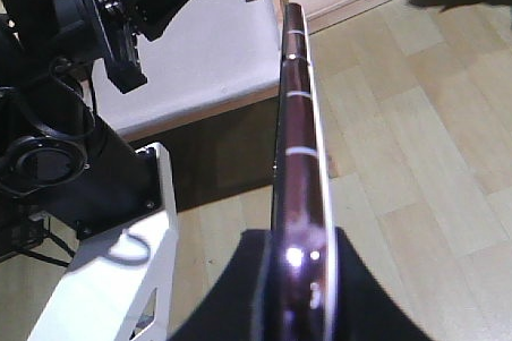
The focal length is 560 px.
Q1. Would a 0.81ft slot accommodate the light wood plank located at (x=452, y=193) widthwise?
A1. yes

